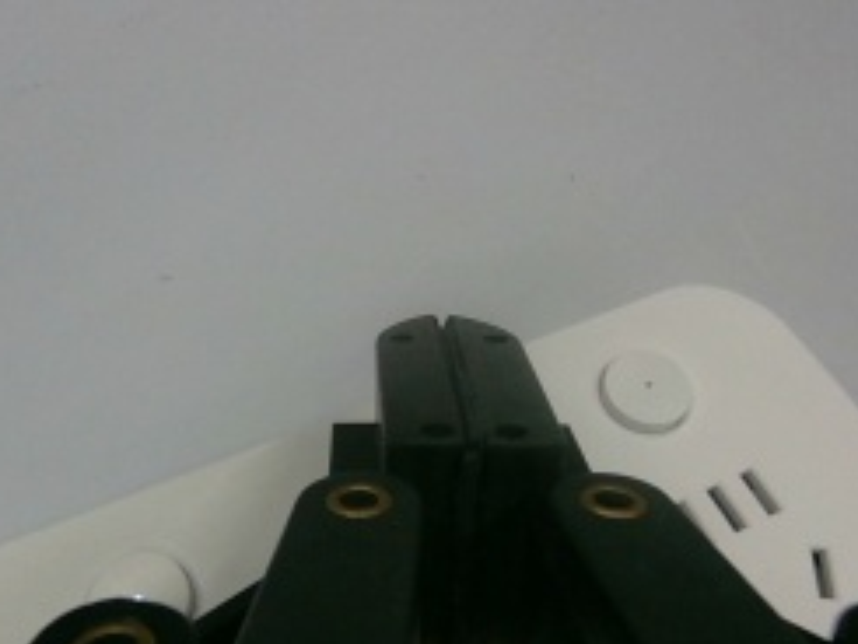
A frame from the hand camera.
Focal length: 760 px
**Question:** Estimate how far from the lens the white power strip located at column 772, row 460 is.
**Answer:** 0.12 metres.

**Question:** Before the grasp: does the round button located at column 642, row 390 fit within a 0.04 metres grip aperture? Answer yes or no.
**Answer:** Yes.

